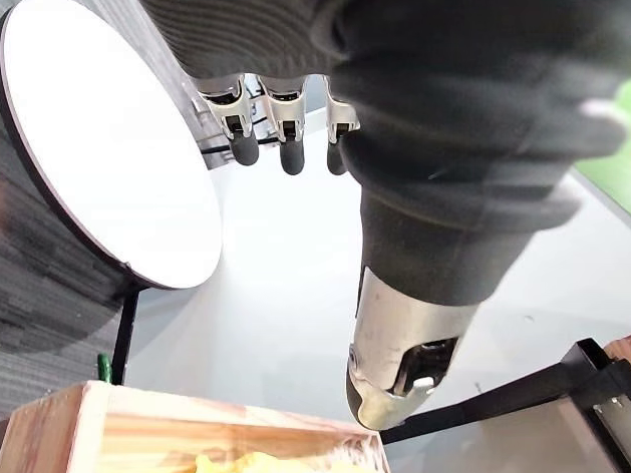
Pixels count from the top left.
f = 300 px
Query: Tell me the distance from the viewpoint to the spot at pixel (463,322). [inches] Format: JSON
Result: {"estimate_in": 3.1}
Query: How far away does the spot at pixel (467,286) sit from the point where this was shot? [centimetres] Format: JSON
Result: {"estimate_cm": 6.9}
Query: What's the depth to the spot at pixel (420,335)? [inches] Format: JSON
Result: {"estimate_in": 3.2}
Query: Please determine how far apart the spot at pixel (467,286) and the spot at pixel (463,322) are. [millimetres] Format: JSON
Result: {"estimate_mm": 16}
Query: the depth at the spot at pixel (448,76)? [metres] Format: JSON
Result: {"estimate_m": 0.047}
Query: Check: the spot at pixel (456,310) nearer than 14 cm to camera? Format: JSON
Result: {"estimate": true}
